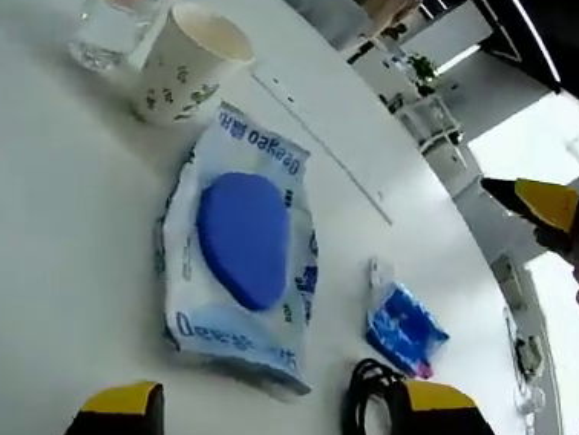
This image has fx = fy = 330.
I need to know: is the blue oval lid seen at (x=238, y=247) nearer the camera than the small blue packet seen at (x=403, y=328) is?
Yep
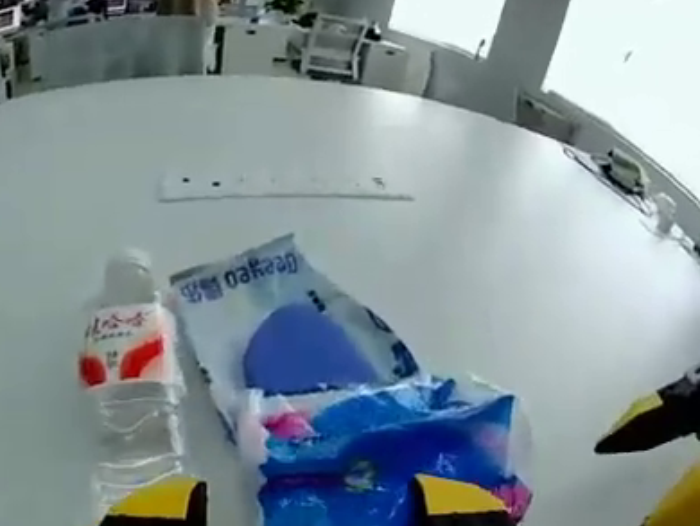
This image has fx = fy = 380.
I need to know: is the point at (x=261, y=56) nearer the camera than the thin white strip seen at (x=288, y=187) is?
Nope
